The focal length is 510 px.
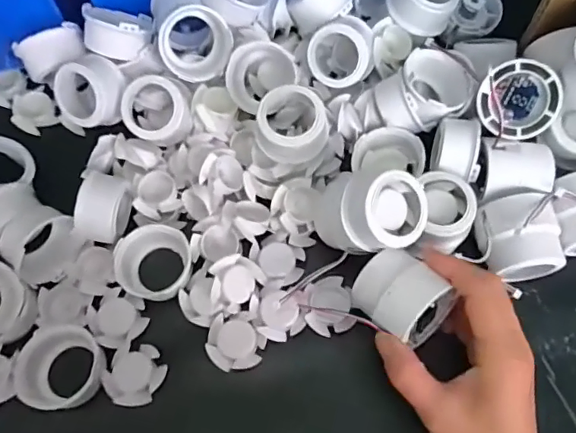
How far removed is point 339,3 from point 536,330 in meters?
0.29

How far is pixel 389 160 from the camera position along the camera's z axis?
391 mm

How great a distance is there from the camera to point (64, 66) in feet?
1.28

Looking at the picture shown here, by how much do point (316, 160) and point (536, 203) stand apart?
0.15 metres

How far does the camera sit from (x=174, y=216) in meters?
0.39

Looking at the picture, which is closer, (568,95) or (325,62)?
(568,95)

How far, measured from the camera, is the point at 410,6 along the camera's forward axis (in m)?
0.40

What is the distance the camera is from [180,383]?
419 millimetres

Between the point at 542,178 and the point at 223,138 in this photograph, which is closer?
the point at 542,178

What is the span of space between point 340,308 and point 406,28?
0.23 meters

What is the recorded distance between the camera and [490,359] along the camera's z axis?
0.29m

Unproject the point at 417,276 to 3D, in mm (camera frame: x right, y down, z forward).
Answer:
(79, 37, 308)

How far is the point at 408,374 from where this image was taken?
11.73 inches

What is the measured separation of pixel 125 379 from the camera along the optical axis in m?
0.34

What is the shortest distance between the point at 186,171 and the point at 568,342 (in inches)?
11.99

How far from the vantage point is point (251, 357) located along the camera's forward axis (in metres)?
0.35

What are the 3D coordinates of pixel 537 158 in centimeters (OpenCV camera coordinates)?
(17.7, -4.1, 35.7)

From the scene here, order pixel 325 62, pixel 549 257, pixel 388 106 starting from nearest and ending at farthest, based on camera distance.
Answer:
pixel 549 257
pixel 388 106
pixel 325 62

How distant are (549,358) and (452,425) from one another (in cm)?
10.9

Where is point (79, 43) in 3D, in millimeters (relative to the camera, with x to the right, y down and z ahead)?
(-163, -135, 400)

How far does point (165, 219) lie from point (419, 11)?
25.6 cm

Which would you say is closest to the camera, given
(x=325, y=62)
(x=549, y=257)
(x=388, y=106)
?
(x=549, y=257)
